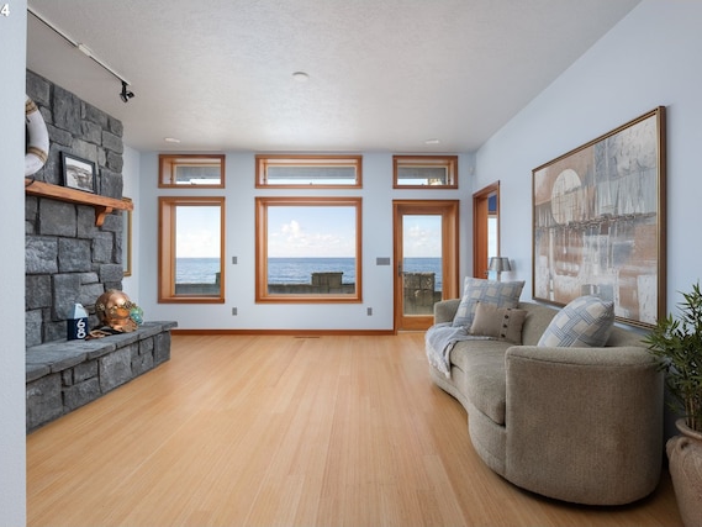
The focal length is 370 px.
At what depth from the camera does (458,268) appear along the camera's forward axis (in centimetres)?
576

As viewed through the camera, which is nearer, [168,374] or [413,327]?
[168,374]

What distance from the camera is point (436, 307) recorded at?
393 cm

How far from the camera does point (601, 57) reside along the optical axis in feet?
8.72

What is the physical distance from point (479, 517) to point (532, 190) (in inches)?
118

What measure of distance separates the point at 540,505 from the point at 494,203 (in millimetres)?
4312

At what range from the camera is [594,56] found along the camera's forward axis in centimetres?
274

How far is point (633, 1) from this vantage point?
2.28m

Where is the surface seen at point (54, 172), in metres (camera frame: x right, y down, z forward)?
(-2.71, -0.84, 3.41)

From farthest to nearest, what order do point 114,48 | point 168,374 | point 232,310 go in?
point 232,310, point 168,374, point 114,48

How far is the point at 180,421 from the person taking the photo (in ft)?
8.83

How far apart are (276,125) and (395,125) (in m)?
1.41

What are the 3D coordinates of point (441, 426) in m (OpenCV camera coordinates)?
(0.63, 1.14, 2.62)

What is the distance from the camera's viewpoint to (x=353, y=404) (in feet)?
9.88

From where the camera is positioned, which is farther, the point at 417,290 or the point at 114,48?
the point at 417,290

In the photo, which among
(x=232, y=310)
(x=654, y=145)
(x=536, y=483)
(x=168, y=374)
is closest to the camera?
(x=536, y=483)

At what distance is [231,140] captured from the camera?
5.05m

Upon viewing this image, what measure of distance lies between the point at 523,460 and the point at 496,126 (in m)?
3.87

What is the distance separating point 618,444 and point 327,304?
14.2ft

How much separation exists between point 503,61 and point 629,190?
140 cm

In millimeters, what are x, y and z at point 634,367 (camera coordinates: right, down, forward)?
(1279, 467, 1694)

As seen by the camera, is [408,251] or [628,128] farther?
[408,251]

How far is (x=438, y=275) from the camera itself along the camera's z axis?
5.96 meters
